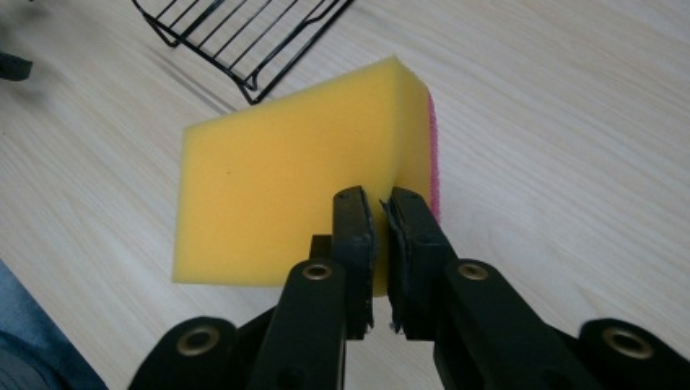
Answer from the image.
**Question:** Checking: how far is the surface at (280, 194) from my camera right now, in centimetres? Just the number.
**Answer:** 14.2

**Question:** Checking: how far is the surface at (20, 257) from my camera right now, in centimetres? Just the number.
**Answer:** 28.1

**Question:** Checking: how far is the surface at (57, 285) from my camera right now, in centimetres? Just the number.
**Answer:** 27.1

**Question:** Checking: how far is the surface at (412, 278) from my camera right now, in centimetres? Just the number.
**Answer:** 7.6

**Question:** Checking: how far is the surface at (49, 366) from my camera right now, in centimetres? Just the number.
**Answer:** 34.3

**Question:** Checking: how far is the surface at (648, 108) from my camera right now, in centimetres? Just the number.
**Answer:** 26.8

